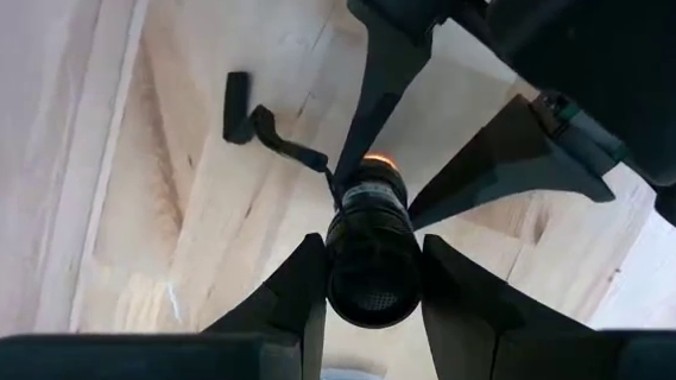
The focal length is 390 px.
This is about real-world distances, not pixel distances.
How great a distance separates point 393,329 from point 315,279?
0.169m

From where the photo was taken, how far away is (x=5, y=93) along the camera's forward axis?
21.2cm

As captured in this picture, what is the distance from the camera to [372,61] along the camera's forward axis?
0.468ft

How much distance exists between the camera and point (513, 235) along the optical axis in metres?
0.219

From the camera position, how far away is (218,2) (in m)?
0.204

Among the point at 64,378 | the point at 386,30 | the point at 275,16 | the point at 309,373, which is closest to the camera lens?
the point at 64,378

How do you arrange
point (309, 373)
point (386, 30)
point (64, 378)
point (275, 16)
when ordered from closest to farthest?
point (64, 378), point (309, 373), point (386, 30), point (275, 16)

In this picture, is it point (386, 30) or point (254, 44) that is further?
point (254, 44)

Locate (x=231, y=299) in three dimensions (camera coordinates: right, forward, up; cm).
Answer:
(-6.2, 22.7, -6.4)

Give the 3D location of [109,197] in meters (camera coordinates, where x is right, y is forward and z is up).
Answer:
(-0.129, 0.219, -0.004)

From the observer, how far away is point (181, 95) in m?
0.211

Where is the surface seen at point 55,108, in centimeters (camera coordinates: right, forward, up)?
(-15.4, 21.3, 4.5)

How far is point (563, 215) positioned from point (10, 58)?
31.7 cm

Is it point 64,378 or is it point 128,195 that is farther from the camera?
point 128,195

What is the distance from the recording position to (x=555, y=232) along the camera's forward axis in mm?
218

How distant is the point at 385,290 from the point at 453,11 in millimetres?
104

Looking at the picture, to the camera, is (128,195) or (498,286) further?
(128,195)

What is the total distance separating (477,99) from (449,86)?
0.017 metres

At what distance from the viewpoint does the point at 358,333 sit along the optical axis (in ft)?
0.751

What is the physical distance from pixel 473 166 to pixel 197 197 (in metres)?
0.149

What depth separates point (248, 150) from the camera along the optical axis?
8.44 inches

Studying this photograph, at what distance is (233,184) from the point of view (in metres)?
0.217

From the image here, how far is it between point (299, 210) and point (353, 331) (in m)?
0.080
